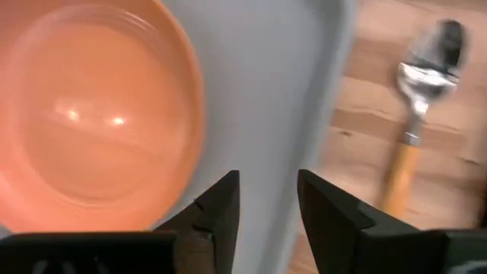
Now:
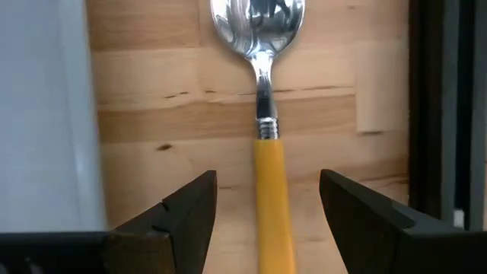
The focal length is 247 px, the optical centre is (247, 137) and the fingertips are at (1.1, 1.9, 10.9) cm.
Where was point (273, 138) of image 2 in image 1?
[417, 146]
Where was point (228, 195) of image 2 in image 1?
[367, 169]
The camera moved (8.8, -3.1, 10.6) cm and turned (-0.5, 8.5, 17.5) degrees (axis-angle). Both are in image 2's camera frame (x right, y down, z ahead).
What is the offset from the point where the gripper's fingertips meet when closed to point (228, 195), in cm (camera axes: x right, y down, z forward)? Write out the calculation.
In image 1: (367, 169)
Lens distortion: small
With the camera's turn undone = (367, 169) rotated by (0.5, -8.5, -17.5) degrees = (328, 135)
Disparity in x = 328 - 228 = 100 px
Pixels from centre = 328 - 247 = 81 px
Depth = (focal length × move right - pixels from centre × move ahead) / disparity = (247 × 8.8 - 81 × 10.6) / 100 = (2173.6 - 858.6) / 100 = 1315 / 100 = 13.2 cm
Right of the camera = (x - centre x) × depth / focal length = (228 - 247) × 13.2 / 247 = -1.0 cm
Down from the camera = (y - centre y) × depth / focal length = (195 - 137) × 13.2 / 247 = 3.1 cm
Offset = (right, down, depth) - fingertips = (-1.0, 3.1, 13.2) - (1.1, 1.9, 10.9) = (-2.1, 1.2, 2.3) cm
Between the fingers? no
